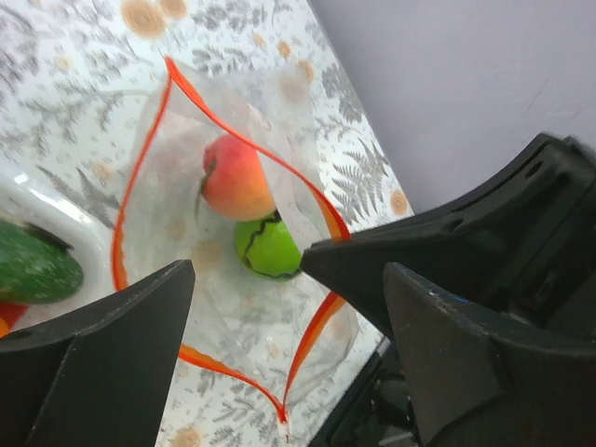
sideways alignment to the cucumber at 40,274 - 13.4cm to the left.
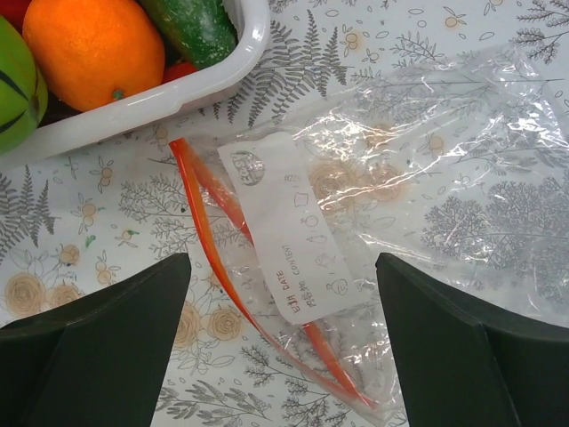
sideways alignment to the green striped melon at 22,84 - 12.4cm to the left.
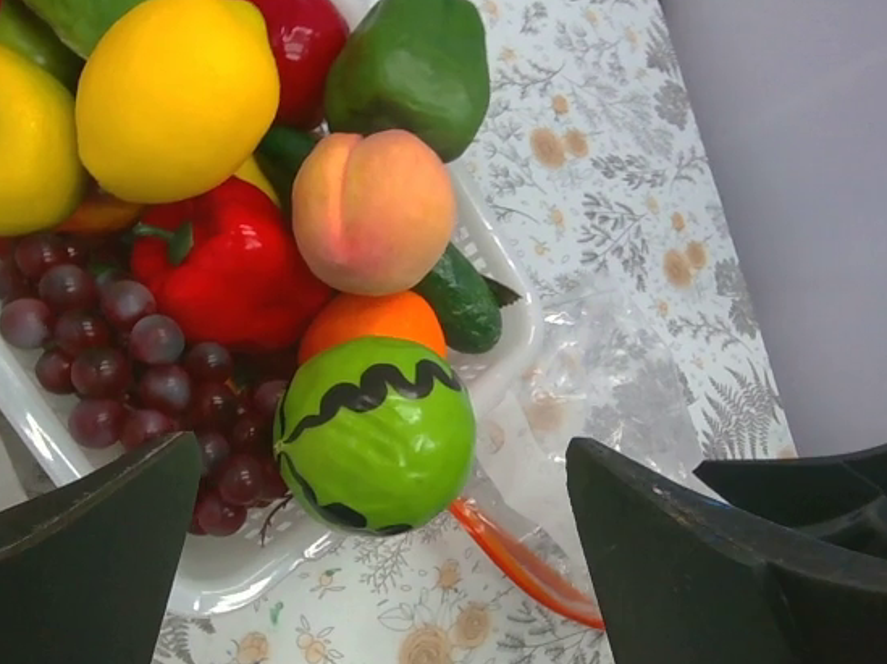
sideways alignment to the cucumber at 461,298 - 4.1cm to the right.
